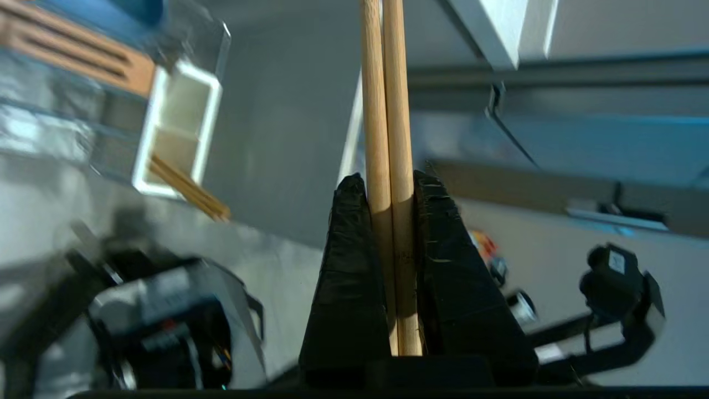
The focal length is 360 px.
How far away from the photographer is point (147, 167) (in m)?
0.460
